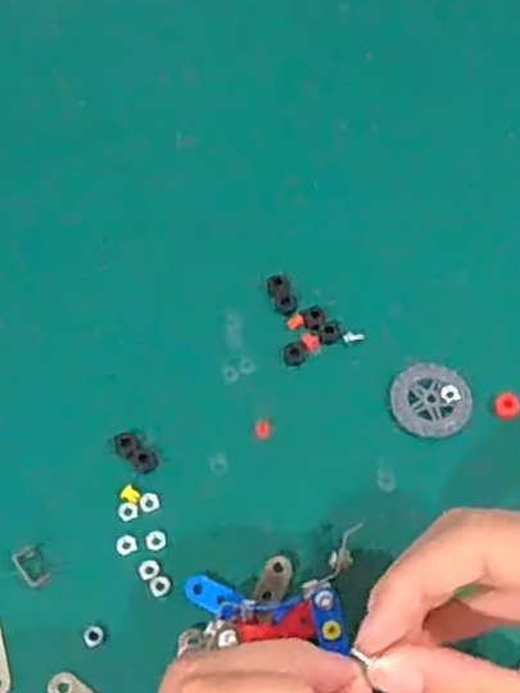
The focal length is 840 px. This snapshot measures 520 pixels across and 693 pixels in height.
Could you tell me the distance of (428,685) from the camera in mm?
216

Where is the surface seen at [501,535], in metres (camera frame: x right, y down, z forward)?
(0.063, 0.049, 0.213)

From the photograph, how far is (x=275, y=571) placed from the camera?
1.016 feet

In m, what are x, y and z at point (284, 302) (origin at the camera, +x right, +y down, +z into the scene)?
(0.011, -0.019, 0.373)

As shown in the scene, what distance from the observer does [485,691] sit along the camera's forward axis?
212mm

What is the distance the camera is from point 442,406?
34.6 cm

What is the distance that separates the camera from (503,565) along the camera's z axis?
8.34 inches

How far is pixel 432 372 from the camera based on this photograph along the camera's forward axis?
1.156 ft

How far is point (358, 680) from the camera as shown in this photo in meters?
0.21

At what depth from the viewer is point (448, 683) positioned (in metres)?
0.21

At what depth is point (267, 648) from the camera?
8.39 inches

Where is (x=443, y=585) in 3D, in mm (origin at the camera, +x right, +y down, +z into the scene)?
(48, 63, 215)
